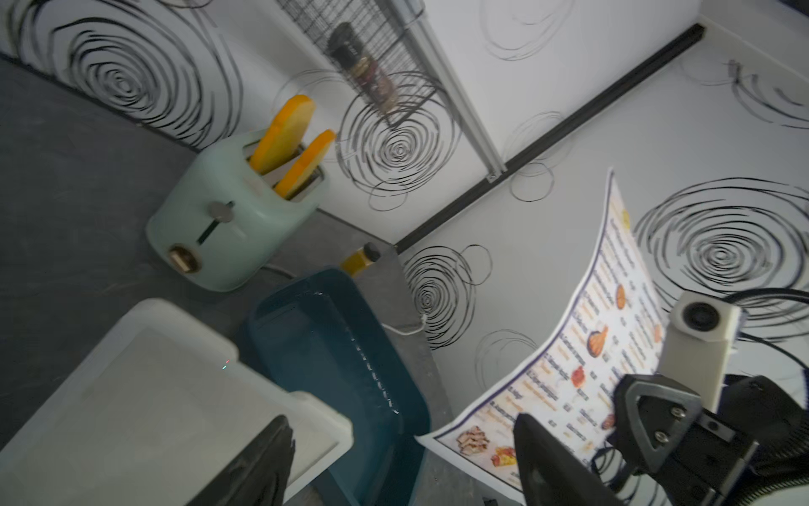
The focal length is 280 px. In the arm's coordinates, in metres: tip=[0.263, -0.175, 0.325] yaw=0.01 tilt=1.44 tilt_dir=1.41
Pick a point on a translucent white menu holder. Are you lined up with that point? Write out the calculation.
Translucent white menu holder: pixel (144, 394)
Where the gripper would land, going straight down: below the picture
Error right in the picture ≈ -0.045 m
Error up in the picture ≈ 0.038 m
Picture right, in the arm's axes = (cos(yaw), sin(yaw)) = (cos(0.01), sin(0.01)) = (1.000, 0.010)
Picture up, in the arm's axes = (-sin(yaw), cos(yaw)) = (-0.010, 1.000)
Move = error right × picture right + error up × picture up = -0.045 × (1.000, 0.010) + 0.038 × (-0.010, 1.000) = (-0.045, 0.038) m
New position = tip + move = (0.263, -0.175) + (-0.045, 0.038) = (0.218, -0.137) m
Distance to move = √((-0.045)² + 0.038²) = 0.059 m
Lined up (within 0.02 m)? 0.059 ≥ 0.02, so no
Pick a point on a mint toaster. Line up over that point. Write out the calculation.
Mint toaster: pixel (226, 227)
Where the gripper would land, going straight down: below the picture
Error right in the picture ≈ -0.063 m
Error up in the picture ≈ 0.224 m
Picture right, in the arm's axes = (cos(yaw), sin(yaw)) = (cos(0.01), sin(0.01)) = (1.000, 0.010)
Picture up, in the arm's axes = (-sin(yaw), cos(yaw)) = (-0.010, 1.000)
Move = error right × picture right + error up × picture up = -0.063 × (1.000, 0.010) + 0.224 × (-0.010, 1.000) = (-0.065, 0.223) m
New position = tip + move = (0.263, -0.175) + (-0.065, 0.223) = (0.198, 0.048) m
Distance to move = √((-0.065)² + 0.223²) = 0.232 m
Lined up before the move (within 0.02 m)? 0.232 ≥ 0.02, so no
